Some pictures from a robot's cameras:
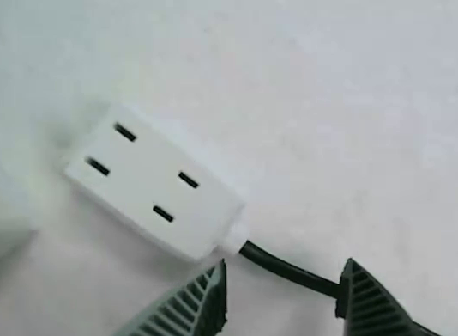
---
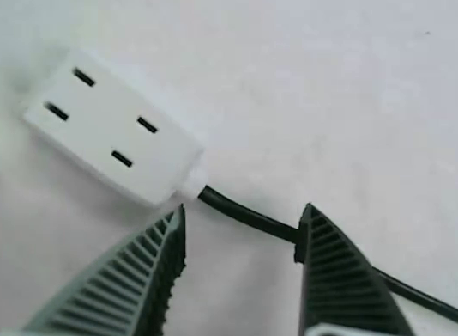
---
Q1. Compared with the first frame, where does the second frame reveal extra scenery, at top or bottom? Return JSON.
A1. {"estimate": "bottom"}

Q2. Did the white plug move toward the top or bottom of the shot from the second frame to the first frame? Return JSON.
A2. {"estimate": "bottom"}

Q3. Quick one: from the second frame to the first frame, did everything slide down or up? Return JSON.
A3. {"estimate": "down"}

